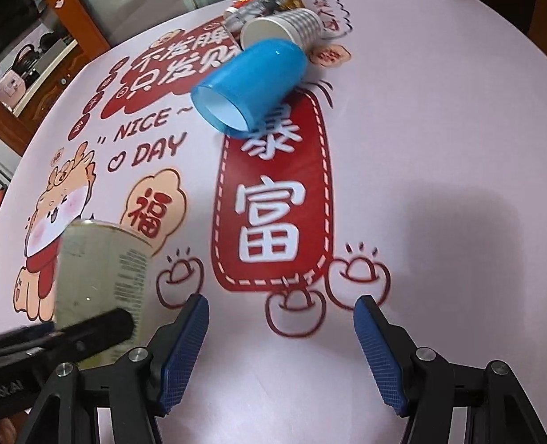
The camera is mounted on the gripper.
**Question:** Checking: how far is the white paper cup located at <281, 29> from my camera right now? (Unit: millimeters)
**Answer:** Roughly 227 mm

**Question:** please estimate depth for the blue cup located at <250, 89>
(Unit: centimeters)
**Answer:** Roughly 20.5 cm

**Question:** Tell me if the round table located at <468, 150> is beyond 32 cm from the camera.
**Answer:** Nope

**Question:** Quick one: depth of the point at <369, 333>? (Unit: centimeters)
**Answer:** Roughly 9.5 cm

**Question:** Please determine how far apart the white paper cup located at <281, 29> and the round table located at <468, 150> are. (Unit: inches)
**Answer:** Roughly 8.4 in

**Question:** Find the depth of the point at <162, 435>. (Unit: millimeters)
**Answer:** Roughly 147 mm

